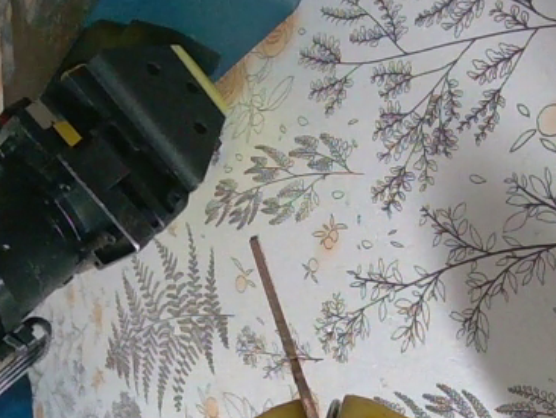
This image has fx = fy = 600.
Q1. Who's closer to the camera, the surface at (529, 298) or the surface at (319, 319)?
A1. surface at (529, 298)

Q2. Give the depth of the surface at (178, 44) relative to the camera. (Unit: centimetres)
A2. 24.6

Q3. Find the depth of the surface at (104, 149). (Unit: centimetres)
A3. 21.1

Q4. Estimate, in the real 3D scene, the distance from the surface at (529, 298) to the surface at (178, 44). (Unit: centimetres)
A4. 16.7

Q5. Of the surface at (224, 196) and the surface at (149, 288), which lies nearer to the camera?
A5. surface at (224, 196)

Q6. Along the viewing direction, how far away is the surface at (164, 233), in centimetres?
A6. 33.7

